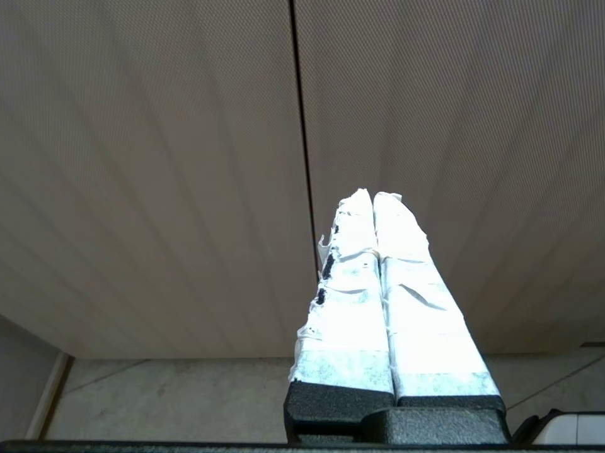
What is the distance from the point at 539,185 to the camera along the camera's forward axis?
0.31m

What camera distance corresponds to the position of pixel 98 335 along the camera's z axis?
0.62 metres

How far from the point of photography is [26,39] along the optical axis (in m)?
0.23

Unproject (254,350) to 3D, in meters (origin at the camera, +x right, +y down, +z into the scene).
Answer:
(-0.075, 0.197, 0.654)

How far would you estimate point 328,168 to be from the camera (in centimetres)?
29.9

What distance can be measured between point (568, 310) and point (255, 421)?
0.51 m

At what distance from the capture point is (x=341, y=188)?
0.32 meters

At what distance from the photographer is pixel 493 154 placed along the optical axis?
281mm

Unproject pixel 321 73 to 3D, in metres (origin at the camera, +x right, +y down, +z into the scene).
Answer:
(0.011, -0.088, 0.235)

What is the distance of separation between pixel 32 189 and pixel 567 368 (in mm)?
809

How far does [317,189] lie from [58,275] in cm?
32.3

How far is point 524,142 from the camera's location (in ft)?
0.88

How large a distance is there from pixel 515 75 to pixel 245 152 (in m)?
0.18

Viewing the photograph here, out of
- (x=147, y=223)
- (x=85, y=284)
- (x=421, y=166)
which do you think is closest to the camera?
(x=421, y=166)

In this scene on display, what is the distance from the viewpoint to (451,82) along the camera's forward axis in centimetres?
23.5

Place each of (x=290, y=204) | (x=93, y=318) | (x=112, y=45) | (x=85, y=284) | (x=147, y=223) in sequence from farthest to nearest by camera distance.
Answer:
(x=93, y=318) > (x=85, y=284) > (x=147, y=223) > (x=290, y=204) > (x=112, y=45)

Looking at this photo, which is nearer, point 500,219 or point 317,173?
point 317,173

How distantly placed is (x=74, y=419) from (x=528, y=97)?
80.8 centimetres

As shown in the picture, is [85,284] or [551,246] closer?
[551,246]

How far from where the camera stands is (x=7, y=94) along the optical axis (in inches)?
10.46

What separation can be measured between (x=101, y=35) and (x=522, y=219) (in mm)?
335

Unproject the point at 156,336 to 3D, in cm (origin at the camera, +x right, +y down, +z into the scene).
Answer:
(-21.0, 16.0, 61.2)
